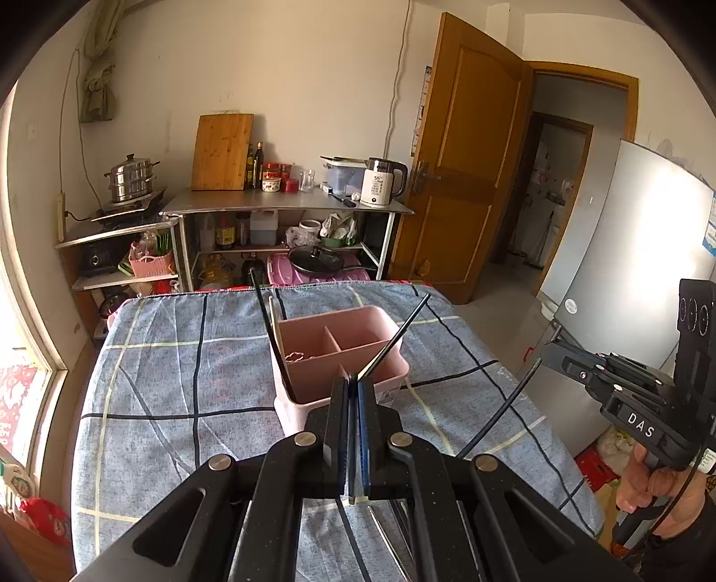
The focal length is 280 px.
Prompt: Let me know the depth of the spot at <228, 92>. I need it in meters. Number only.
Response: 0.999

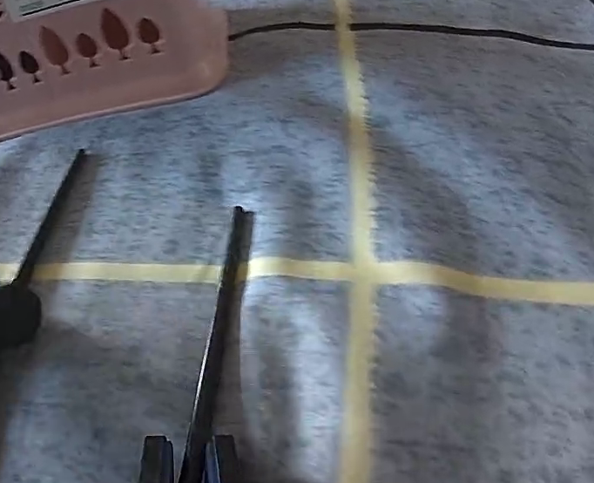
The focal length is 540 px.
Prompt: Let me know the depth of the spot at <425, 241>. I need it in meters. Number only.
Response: 0.156

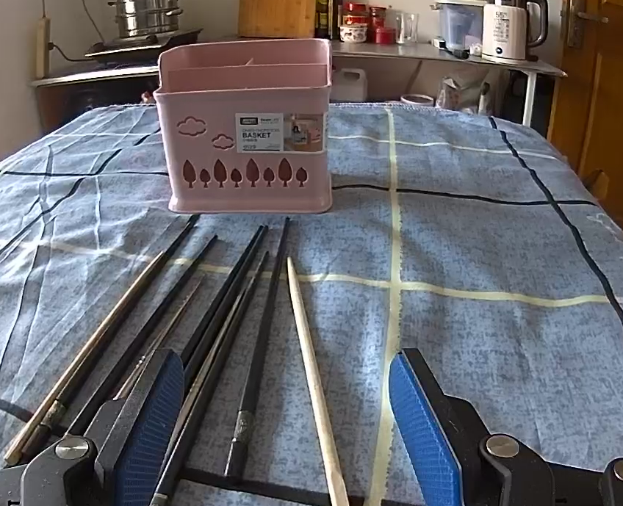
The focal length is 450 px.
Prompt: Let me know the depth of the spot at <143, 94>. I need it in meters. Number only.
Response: 1.469

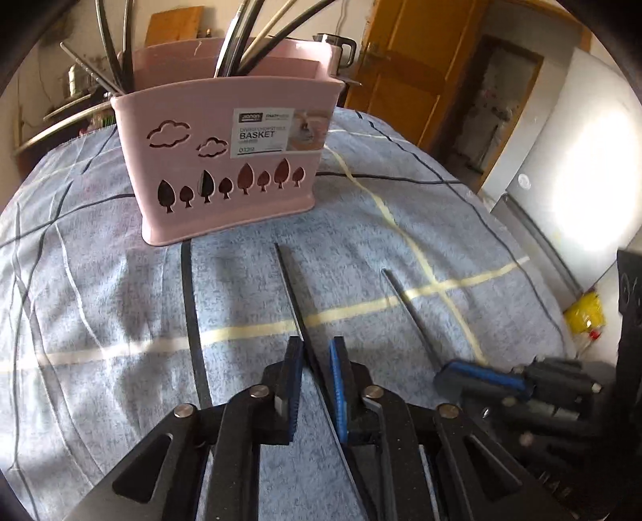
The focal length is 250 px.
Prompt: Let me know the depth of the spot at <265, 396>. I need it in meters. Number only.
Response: 0.075

